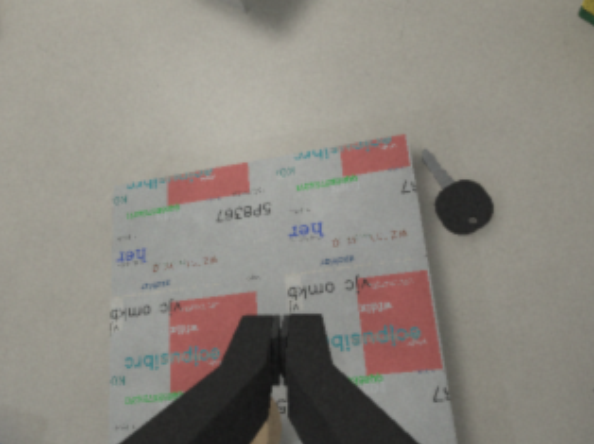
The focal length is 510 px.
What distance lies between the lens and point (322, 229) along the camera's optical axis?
24.1cm

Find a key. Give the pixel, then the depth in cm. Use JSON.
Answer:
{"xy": [458, 201], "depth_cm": 24.1}

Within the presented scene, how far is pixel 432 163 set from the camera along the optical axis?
250 mm

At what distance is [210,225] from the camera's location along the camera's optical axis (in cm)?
25.6

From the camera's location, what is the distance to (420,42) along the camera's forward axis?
0.271 metres

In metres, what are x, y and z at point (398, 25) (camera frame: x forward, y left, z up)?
(0.277, -0.056, 0.108)

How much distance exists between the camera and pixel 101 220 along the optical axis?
0.291m

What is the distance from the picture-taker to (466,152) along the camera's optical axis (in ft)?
0.820

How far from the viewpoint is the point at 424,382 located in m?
0.213

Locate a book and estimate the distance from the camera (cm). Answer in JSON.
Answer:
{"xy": [280, 261], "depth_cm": 24.2}

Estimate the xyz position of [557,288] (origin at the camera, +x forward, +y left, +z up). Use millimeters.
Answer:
(224, -116, -29)

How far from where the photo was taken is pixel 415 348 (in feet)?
0.714
